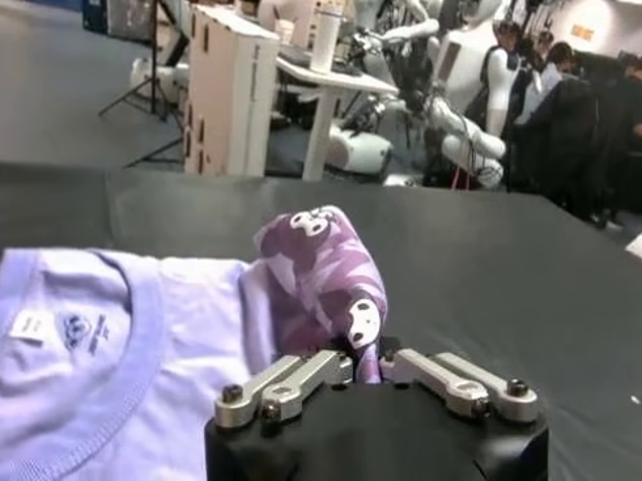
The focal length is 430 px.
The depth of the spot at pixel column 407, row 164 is 330 cm.
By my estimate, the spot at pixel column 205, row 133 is 146 cm from the camera.
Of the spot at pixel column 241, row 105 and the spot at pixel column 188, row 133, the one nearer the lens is the spot at pixel column 241, row 105.
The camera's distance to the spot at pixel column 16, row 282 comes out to 22 cm.
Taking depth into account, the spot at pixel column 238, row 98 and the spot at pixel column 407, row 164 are 234 cm apart.
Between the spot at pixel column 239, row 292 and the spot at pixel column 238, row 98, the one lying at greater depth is the spot at pixel column 238, row 98.
